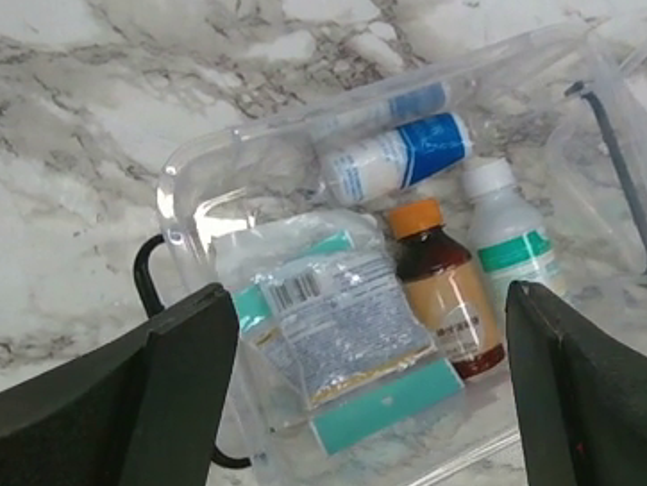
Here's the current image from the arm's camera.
To reach the white bottle seen at (510, 243), the hand has to go right.
Only counting the approach direction, the medicine kit is forward of the fingertip plane by 9.0 in.
To bring the tool in line with the medicine kit, nudge it right.
The blue label seen at (435, 142) lies roughly 9.9 in from the fingertips.
From the hand's current position, the orange cap is to the right.
